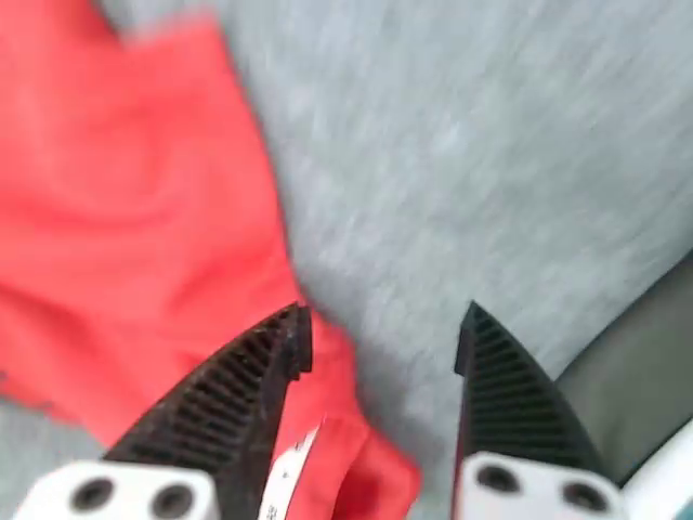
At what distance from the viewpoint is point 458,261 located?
0.606 feet

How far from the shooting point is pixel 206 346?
0.201 meters

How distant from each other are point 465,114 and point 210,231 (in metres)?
0.098

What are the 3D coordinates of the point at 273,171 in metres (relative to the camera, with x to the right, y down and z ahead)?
(-0.024, -0.029, 0.173)

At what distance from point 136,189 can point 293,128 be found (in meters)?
0.061

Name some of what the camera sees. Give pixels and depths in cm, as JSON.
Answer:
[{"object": "red shirt", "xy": [131, 238], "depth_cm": 18.4}]

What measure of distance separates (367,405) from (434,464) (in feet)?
0.152

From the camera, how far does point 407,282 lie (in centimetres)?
18.9

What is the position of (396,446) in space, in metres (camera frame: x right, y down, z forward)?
(0.026, 0.087, 0.225)

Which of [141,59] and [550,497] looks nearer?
[550,497]

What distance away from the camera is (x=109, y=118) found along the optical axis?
0.165 meters

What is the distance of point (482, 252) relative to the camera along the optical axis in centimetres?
18.3

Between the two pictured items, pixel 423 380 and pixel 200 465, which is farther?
pixel 423 380

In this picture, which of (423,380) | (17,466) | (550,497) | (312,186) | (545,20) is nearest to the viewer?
(550,497)

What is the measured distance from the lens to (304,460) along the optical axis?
0.204 m

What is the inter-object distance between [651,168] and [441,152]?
0.233 ft

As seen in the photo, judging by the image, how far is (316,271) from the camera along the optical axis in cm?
18.9

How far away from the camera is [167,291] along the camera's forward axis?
7.42 inches
